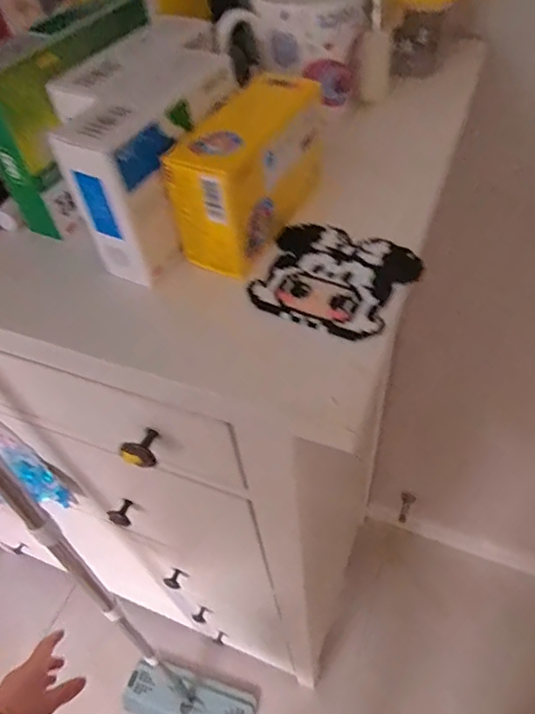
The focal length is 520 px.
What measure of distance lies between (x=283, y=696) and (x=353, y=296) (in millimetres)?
1303

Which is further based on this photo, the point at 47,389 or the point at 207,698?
the point at 207,698

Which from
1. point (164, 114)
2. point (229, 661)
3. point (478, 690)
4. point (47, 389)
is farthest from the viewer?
point (229, 661)

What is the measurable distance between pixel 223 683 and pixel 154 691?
170 millimetres

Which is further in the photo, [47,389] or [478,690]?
[478,690]

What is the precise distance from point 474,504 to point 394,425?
0.299 metres

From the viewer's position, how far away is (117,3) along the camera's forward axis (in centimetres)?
35.6

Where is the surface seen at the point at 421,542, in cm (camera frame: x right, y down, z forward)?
(41.8, 50.3, 140.5)

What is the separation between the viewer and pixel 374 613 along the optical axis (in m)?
1.349

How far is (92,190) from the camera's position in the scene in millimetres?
289

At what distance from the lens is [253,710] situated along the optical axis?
1.273 meters

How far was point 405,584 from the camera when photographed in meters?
1.369

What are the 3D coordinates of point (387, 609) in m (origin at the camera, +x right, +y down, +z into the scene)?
(0.314, 0.656, 1.348)

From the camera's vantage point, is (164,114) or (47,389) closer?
(164,114)

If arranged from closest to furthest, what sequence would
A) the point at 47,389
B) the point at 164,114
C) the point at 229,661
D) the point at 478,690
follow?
the point at 164,114, the point at 47,389, the point at 478,690, the point at 229,661

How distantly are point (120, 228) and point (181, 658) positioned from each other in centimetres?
135.6

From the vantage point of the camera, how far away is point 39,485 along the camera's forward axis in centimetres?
64.5

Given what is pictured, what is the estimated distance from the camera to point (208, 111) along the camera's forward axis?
12.45 inches

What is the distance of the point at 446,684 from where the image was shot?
4.023 ft

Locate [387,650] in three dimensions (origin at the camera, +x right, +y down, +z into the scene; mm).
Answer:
(299, 733, 1297)

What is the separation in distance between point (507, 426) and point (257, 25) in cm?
103.8

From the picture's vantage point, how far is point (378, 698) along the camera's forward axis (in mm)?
1249

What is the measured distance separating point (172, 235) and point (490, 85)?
0.775m
